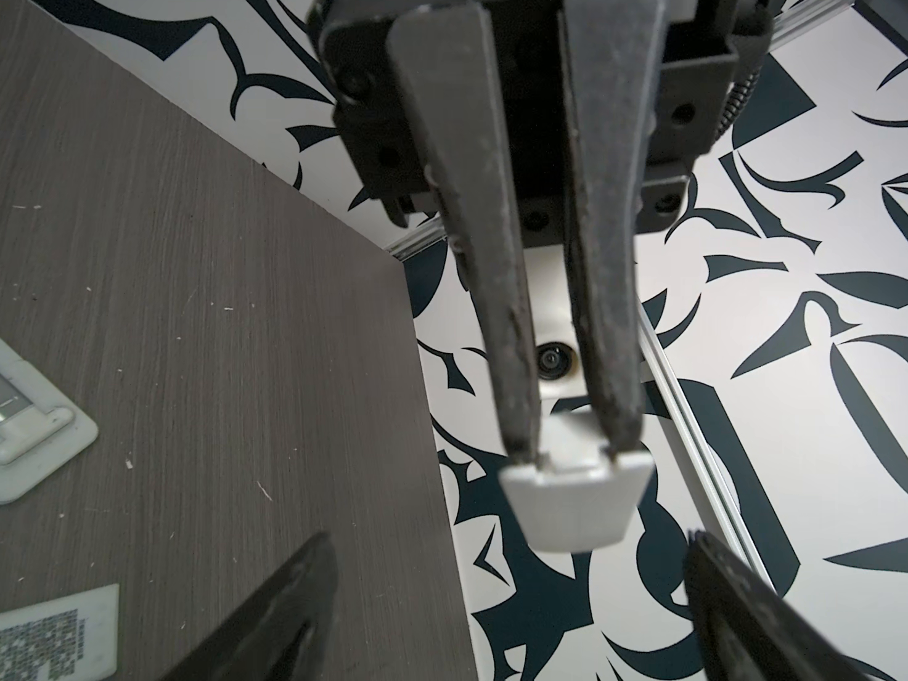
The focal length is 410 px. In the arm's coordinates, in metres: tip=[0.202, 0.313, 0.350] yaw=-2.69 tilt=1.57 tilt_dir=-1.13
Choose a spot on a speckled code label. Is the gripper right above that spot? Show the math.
Speckled code label: at (40, 649)
Where the gripper would land: left of the image
Offset right in the image ≈ 0.022 m
Offset up in the image ≈ 0.068 m
Image right, in the arm's axes = (cos(yaw), sin(yaw)) = (cos(-2.69), sin(-2.69)) = (-0.900, -0.436)
Image up, in the arm's axes = (-sin(yaw), cos(yaw)) = (0.436, -0.900)
Move = offset right * image right + offset up * image up = 0.022 * (-0.900, -0.436) + 0.068 * (0.436, -0.900) = (0.010, -0.071) m
New position = tip + move = (0.202, 0.313) + (0.010, -0.071) = (0.212, 0.242) m
Distance to move = sqrt(0.010^2 + (-0.071)^2) = 0.072 m
Lined up (within 0.02 m)? 0.072 >= 0.02, so no
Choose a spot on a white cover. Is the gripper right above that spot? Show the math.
White cover: at (575, 504)
Where the gripper would land: left of the image
Offset right in the image ≈ -0.021 m (as if seen from straight overhead; perspective puts the point's pixel right of the landing spot)
Offset up in the image ≈ -0.014 m
Image right, in the arm's axes = (cos(yaw), sin(yaw)) = (cos(-2.69), sin(-2.69)) = (-0.900, -0.436)
Image up, in the arm's axes = (-sin(yaw), cos(yaw)) = (0.436, -0.900)
Move = offset right * image right + offset up * image up = -0.021 * (-0.900, -0.436) + (-0.014) * (0.436, -0.900) = (0.013, 0.022) m
New position = tip + move = (0.202, 0.313) + (0.013, 0.022) = (0.215, 0.335) m
Distance to move = sqrt(0.013^2 + 0.022^2) = 0.026 m
Lined up (within 0.02 m)? 0.026 >= 0.02, so no
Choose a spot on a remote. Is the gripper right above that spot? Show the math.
Remote: at (99, 620)
Where the gripper would land: left of the image
Offset right in the image ≈ 0.039 m
Offset up in the image ≈ 0.091 m
Image right, in the arm's axes = (cos(yaw), sin(yaw)) = (cos(-2.69), sin(-2.69)) = (-0.900, -0.436)
Image up, in the arm's axes = (-sin(yaw), cos(yaw)) = (0.436, -0.900)
Move = offset right * image right + offset up * image up = 0.039 * (-0.900, -0.436) + 0.091 * (0.436, -0.900) = (0.005, -0.099) m
New position = tip + move = (0.202, 0.313) + (0.005, -0.099) = (0.207, 0.214) m
Distance to move = sqrt(0.005^2 + (-0.099)^2) = 0.099 m
Lined up (within 0.02 m)? 0.099 >= 0.02, so no
